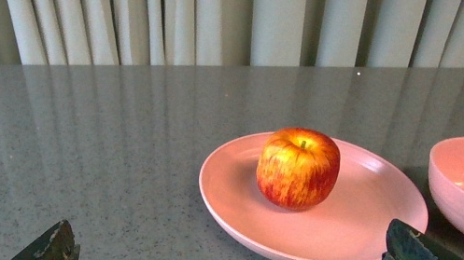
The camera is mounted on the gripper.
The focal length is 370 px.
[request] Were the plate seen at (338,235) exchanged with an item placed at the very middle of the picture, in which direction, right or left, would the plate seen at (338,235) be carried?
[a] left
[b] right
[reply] a
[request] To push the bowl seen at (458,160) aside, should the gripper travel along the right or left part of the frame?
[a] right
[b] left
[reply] a
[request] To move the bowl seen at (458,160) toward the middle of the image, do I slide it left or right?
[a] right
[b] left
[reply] b
